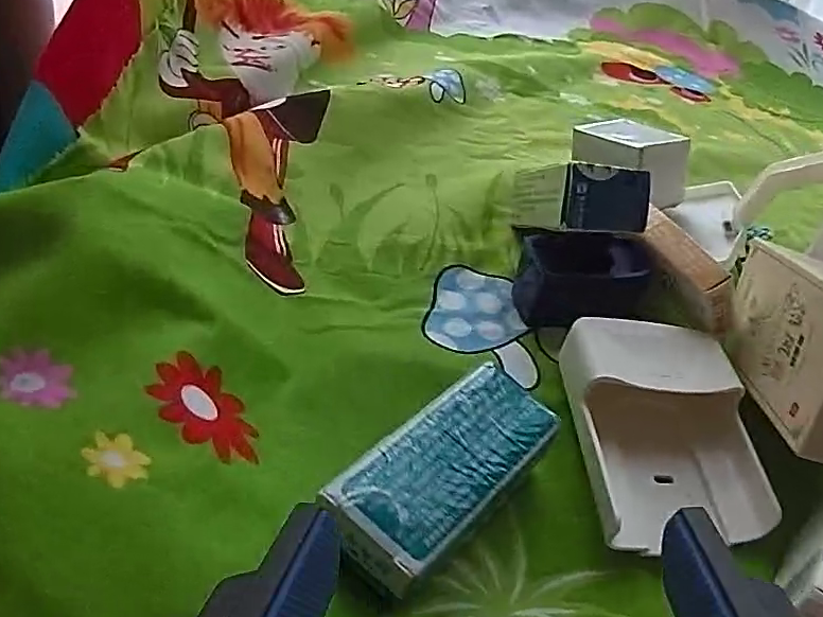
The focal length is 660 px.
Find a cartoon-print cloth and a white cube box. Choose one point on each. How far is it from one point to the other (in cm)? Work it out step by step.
Cartoon-print cloth: pixel (240, 245), depth ≈ 22.0 cm
White cube box: pixel (628, 144), depth ≈ 28.7 cm
Offset across the image ≈ 16.2 cm
Depth offset = 28.7 − 22.0 = 6.7 cm
Total distance = √(offset across the image² + depth offset²) = √(16.2² + 6.7²) = 17.5 cm
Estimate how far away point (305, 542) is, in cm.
10.3
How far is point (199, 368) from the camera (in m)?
0.172
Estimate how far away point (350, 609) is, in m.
0.152
